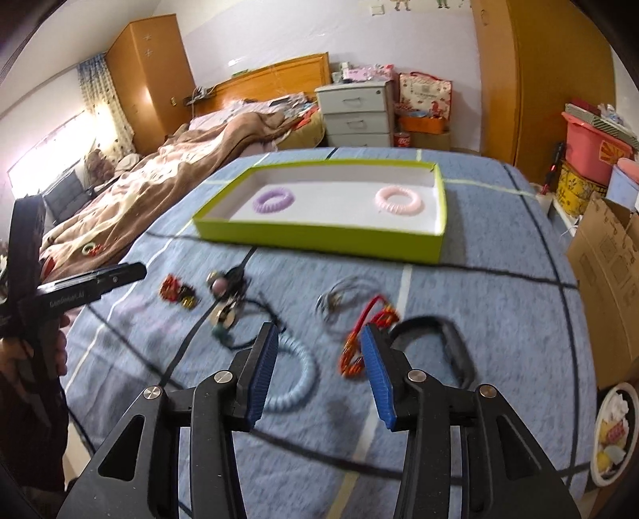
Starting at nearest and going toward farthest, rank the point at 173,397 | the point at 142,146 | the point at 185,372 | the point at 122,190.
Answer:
the point at 173,397 < the point at 185,372 < the point at 122,190 < the point at 142,146

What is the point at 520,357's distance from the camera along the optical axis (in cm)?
11.8

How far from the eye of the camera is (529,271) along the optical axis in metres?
0.162

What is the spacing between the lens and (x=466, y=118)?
4.057 feet

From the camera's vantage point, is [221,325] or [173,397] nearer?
[173,397]

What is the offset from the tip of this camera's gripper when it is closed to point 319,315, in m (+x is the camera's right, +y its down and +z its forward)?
(0.000, -0.001, 0.055)

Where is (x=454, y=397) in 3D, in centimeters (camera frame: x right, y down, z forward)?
(4.7, 4.5, 6.7)

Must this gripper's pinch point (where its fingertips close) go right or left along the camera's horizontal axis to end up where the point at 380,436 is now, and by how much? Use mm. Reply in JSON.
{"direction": "right", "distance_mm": 35}

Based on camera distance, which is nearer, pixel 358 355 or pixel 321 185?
pixel 358 355

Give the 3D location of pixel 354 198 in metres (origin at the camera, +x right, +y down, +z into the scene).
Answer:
(0.044, -0.085, 0.289)

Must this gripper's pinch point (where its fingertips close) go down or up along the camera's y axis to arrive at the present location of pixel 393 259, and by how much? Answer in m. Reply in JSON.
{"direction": "up", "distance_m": 0.044}

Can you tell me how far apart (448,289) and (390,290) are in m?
0.048

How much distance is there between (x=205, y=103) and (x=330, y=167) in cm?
235.3

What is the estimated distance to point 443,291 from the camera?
0.571ft

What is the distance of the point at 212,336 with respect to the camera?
18.2 cm

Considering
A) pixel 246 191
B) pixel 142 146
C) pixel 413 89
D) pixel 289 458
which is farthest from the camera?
pixel 142 146

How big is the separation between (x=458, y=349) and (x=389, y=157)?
32.9 cm

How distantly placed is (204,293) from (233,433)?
14.1 cm

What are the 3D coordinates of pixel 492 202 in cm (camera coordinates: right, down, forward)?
(21.6, -8.2, 24.0)

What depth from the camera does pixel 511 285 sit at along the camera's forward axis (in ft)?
0.520

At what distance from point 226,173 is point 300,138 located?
2.801ft

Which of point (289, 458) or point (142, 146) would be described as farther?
point (142, 146)

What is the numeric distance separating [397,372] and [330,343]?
0.089 meters

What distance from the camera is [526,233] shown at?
7.61 inches

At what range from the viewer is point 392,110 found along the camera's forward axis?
3.916 feet

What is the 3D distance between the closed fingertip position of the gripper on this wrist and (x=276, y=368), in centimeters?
5.3

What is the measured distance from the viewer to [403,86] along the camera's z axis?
1.170m
